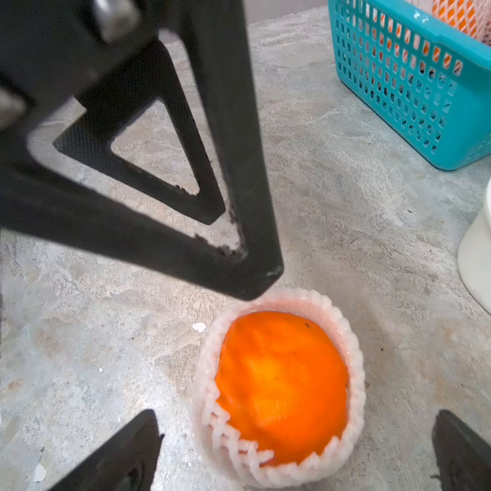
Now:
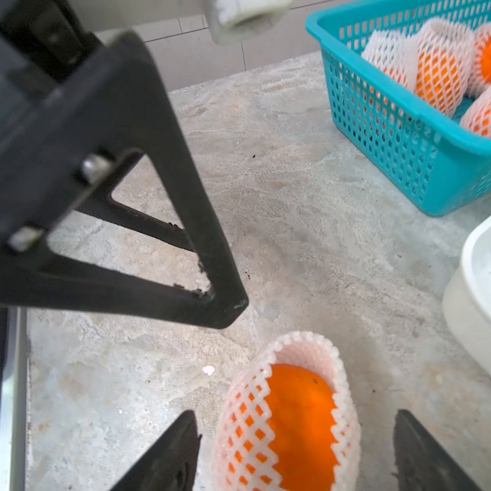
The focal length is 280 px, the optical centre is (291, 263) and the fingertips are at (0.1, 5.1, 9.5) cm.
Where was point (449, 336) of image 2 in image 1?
[465, 293]
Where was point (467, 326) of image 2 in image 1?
[487, 276]
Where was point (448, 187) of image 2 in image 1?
[467, 131]
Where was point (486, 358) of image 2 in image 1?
out of view
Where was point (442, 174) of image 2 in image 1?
[461, 115]
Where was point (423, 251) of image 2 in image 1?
[435, 206]
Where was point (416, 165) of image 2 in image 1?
[430, 109]
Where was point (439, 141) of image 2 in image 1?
[461, 68]
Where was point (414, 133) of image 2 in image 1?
[430, 68]
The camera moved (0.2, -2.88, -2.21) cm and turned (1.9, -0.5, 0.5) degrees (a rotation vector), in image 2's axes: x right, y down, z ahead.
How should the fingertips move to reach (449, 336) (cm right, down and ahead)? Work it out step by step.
Match in image 1: (465, 293)
Lens distortion: small, but non-square pixels can throw off triangulation
Depth ≈ 22.7 cm
Right of the camera ≈ 12.9 cm
Down from the camera ≈ 5.6 cm
Offset = (right, down, depth) − fingertips = (12.9, 5.6, 22.7) − (0.1, 5.1, 9.5) = (12.8, 0.5, 13.2) cm
Is that point where the fingertips would close? no
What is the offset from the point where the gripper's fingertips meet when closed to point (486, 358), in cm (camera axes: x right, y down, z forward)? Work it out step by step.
Match in image 1: out of view, so can't triangulate
Depth ≈ 19.5 cm
Right of the camera ≈ 13.7 cm
Down from the camera ≈ 6.2 cm
Offset = (right, down, depth) − fingertips = (13.7, 6.2, 19.5) − (0.1, 5.1, 9.5) = (13.6, 1.1, 10.0) cm
Is that point where the fingertips would close? no
